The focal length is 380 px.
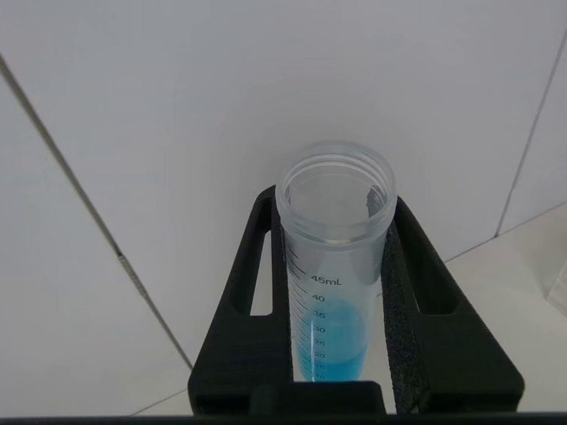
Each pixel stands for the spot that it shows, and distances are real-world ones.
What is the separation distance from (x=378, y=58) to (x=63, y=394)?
37.7 centimetres

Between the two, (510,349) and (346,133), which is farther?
(510,349)

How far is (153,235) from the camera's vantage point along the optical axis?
272 millimetres

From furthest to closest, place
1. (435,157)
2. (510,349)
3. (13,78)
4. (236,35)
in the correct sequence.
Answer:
(510,349), (435,157), (236,35), (13,78)

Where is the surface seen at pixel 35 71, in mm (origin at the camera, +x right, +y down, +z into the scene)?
(-119, -68, 187)

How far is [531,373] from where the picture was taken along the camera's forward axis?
362 millimetres

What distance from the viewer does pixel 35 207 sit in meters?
0.227

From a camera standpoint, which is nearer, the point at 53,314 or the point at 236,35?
the point at 236,35

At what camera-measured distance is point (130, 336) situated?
325 millimetres

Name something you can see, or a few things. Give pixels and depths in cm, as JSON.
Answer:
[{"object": "blue tube", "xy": [334, 259], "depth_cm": 10.5}]

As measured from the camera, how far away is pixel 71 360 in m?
0.317

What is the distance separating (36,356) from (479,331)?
13.09 inches

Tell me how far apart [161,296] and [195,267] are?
3.8 centimetres

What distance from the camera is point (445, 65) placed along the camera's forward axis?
0.938ft

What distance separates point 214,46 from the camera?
21.2cm

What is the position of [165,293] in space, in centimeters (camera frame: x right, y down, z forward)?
(-9.4, 6.5, 31.1)

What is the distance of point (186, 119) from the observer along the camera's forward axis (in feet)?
0.756

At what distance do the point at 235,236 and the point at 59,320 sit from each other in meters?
0.142
